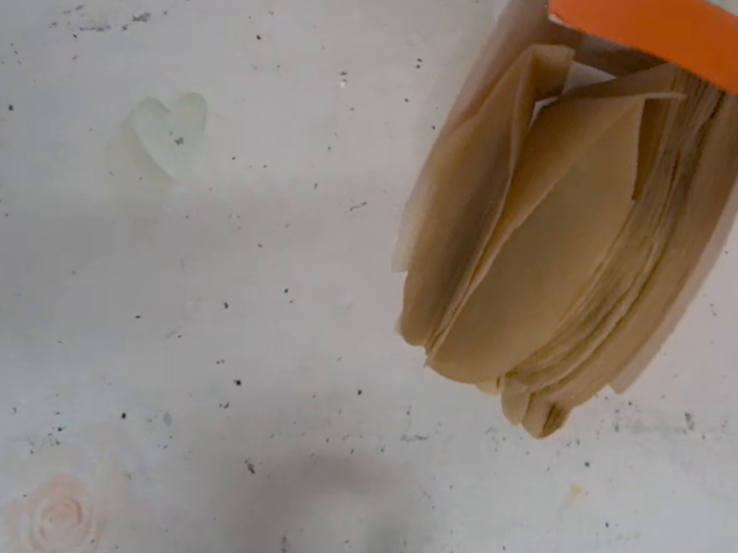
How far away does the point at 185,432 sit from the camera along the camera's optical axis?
0.31m

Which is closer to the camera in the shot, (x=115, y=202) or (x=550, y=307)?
(x=550, y=307)

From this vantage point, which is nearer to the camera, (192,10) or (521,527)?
(521,527)

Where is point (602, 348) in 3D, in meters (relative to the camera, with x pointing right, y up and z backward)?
(0.062, -0.018, -0.178)

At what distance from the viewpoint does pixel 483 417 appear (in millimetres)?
263

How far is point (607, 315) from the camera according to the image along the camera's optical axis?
0.17m

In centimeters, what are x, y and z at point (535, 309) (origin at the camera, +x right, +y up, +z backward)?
(4.6, -0.9, -18.6)

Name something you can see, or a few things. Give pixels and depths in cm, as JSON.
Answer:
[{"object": "orange carton", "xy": [661, 30], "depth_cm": 13.7}]

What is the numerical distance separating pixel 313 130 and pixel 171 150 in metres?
0.06

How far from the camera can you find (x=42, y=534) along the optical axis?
0.33 m

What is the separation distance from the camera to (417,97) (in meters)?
0.27

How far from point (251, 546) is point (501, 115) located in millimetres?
207

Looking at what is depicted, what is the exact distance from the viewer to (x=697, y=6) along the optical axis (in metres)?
0.13

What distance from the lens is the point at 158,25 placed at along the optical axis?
31.2cm

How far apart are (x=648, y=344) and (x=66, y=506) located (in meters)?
0.26

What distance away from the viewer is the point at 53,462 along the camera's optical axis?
1.076ft

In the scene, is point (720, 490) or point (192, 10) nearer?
point (720, 490)
